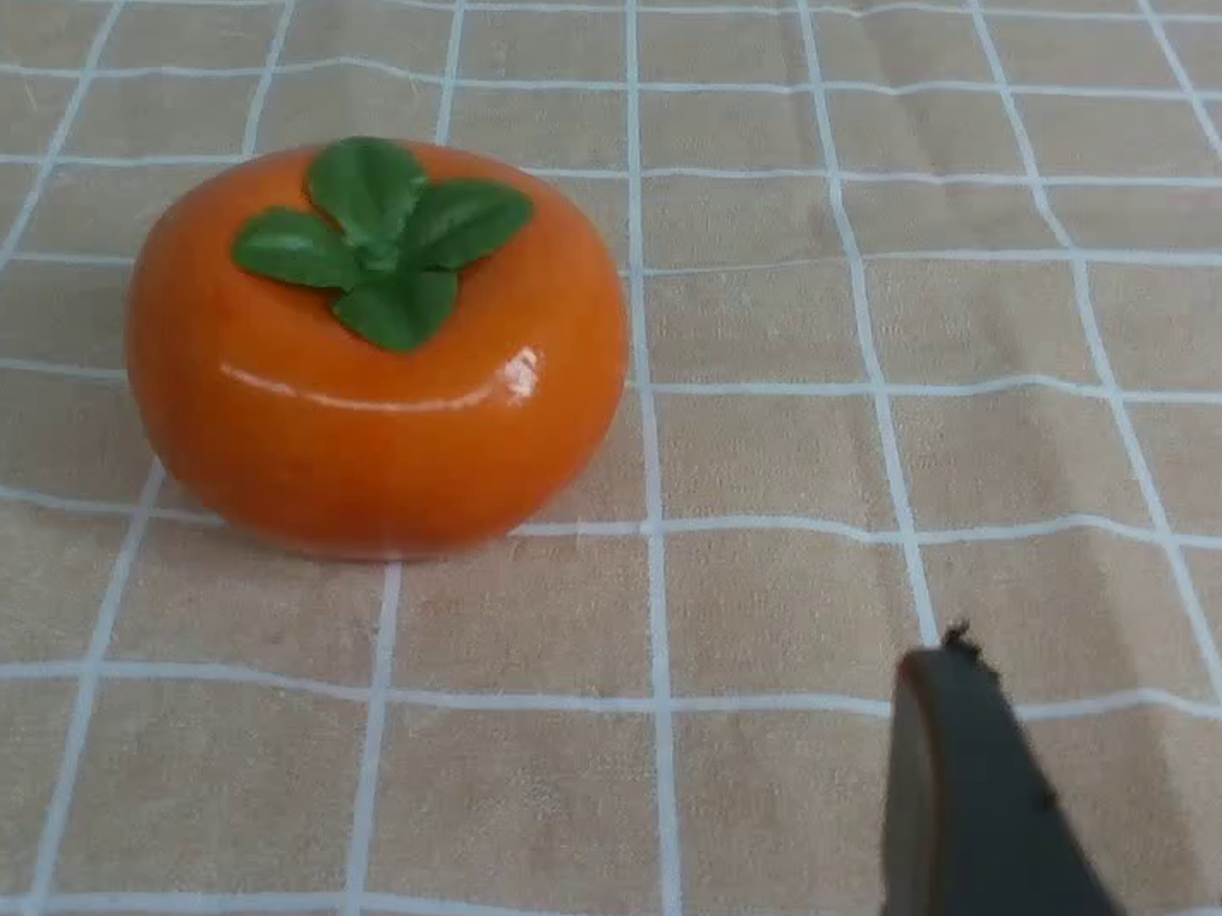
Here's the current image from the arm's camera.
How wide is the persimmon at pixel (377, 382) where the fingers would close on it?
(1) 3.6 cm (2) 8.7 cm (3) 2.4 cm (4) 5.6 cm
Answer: (2) 8.7 cm
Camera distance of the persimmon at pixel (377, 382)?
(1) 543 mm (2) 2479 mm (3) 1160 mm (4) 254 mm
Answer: (4) 254 mm
